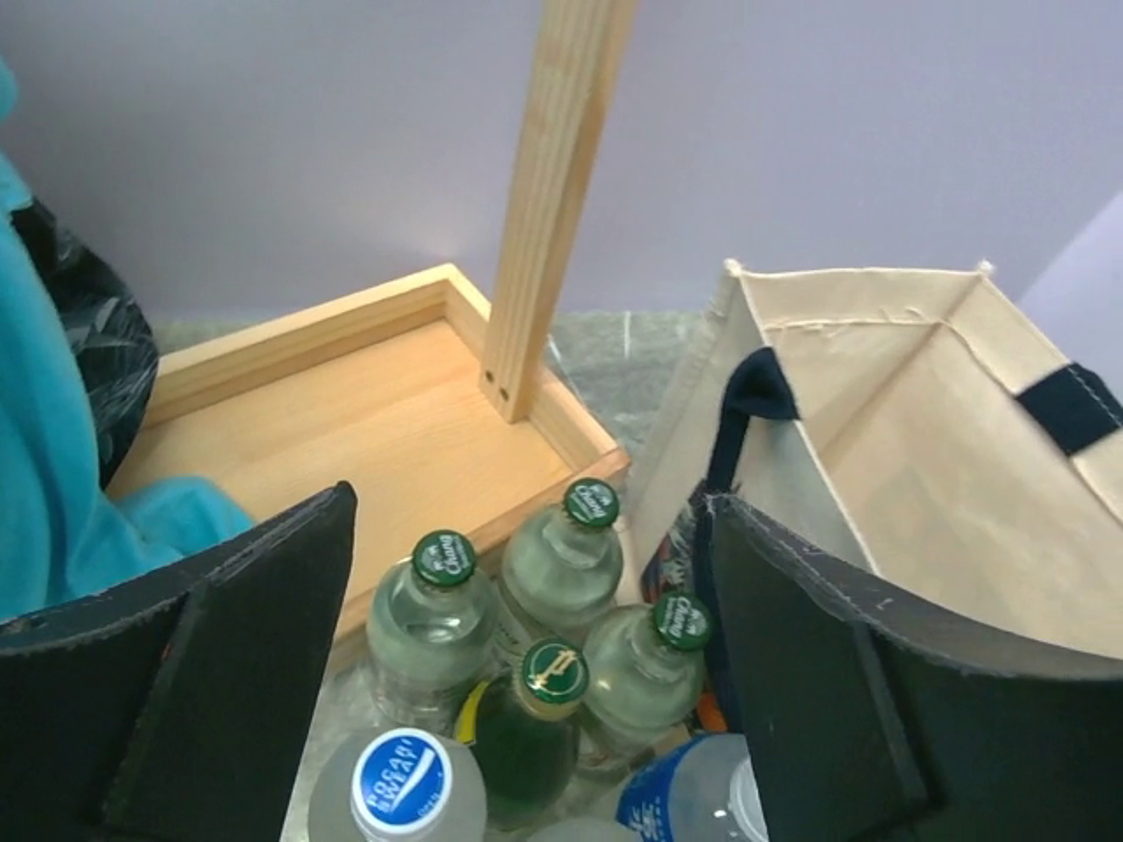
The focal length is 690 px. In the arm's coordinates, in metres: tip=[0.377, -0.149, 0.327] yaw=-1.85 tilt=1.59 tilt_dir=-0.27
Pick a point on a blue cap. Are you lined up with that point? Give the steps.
Blue cap: at (404, 772)
Where the gripper would land if it went straight down: (428, 809)
Gap right in the image: about -0.018 m
Gap up in the image: about -0.031 m (measured in the arm's xy plane; from this camera angle, the point appears above the landing spot)
Image right, in the arm's axes = (cos(yaw), sin(yaw)) = (cos(-1.85), sin(-1.85)) = (-0.276, -0.961)
Image up, in the arm's axes = (-sin(yaw), cos(yaw)) = (0.961, -0.276)
Move = gap right * image right + gap up * image up = -0.018 * (-0.276, -0.961) + (-0.031) * (0.961, -0.276) = (-0.025, 0.026) m
New position = tip + move = (0.377, -0.149) + (-0.025, 0.026) = (0.352, -0.123) m
Distance to move = sqrt((-0.025)^2 + 0.026^2) = 0.036 m
Lined up (within 0.02 m)? 0.036 >= 0.02, so no
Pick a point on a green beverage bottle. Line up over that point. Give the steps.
Green beverage bottle: at (564, 560)
Where the gripper would land if it went straight down: (428, 809)
Gap right in the image: about 0.045 m
Gap up in the image: about 0.089 m
Image right, in the arm's axes = (cos(yaw), sin(yaw)) = (cos(-1.85), sin(-1.85)) = (-0.276, -0.961)
Image up, in the arm's axes = (-sin(yaw), cos(yaw)) = (0.961, -0.276)
Move = gap right * image right + gap up * image up = 0.045 * (-0.276, -0.961) + 0.089 * (0.961, -0.276) = (0.073, -0.068) m
New position = tip + move = (0.377, -0.149) + (0.073, -0.068) = (0.450, -0.217) m
Distance to move = sqrt(0.073^2 + (-0.068)^2) = 0.100 m
Lined up already (within 0.02 m)? 0.100 >= 0.02, so no
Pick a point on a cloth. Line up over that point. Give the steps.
Cloth: at (72, 544)
Where the gripper would land if it went straight down: (428, 809)
Gap right in the image: about -0.210 m
Gap up in the image: about 0.101 m
Image right, in the arm's axes = (cos(yaw), sin(yaw)) = (cos(-1.85), sin(-1.85)) = (-0.276, -0.961)
Image up, in the arm's axes = (-sin(yaw), cos(yaw)) = (0.961, -0.276)
Move = gap right * image right + gap up * image up = -0.210 * (-0.276, -0.961) + 0.101 * (0.961, -0.276) = (0.155, 0.174) m
New position = tip + move = (0.377, -0.149) + (0.155, 0.174) = (0.532, 0.025) m
Distance to move = sqrt(0.155^2 + 0.174^2) = 0.233 m
Lined up already (within 0.02 m)? 0.233 >= 0.02, so no
